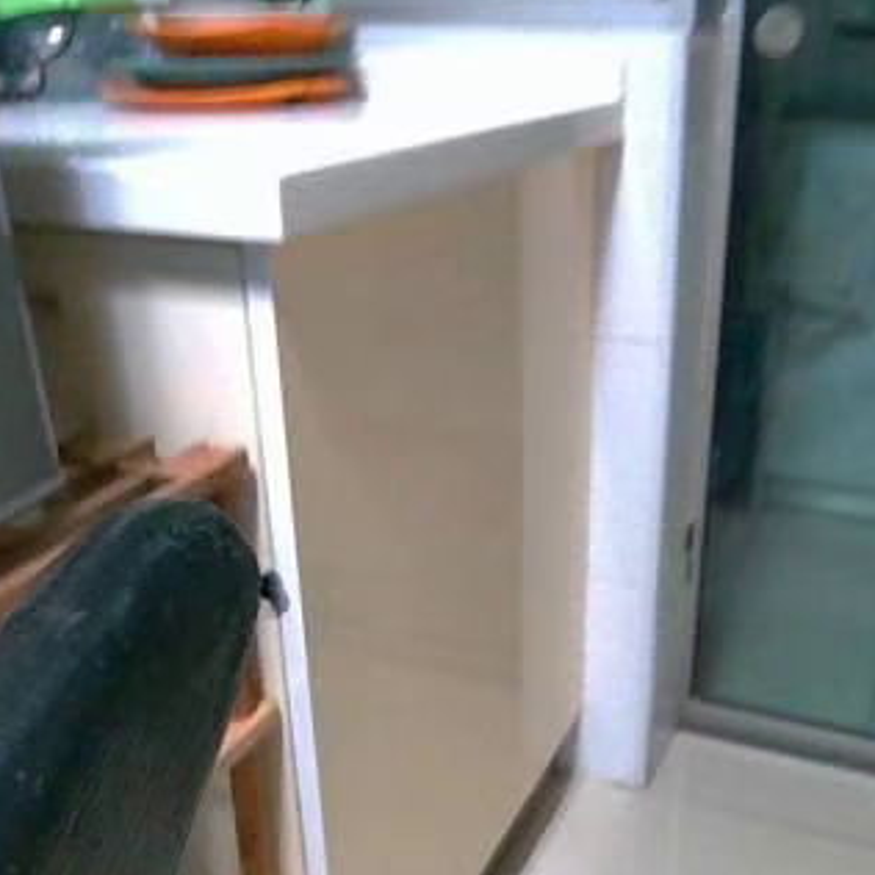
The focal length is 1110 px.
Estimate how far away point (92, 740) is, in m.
0.068
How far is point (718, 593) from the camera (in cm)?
129.2
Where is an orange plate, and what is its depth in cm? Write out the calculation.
Position in the image: (181, 31)
Opposite edges: (137, 33), (344, 33)
Apparent span = 344 - 137 = 207 px
Physical span ~ 16.3 cm
Distance from the camera = focal length * physical span / apparent span = 1110 * 16.3 / 207 = 87.4 cm
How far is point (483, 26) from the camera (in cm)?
98.8
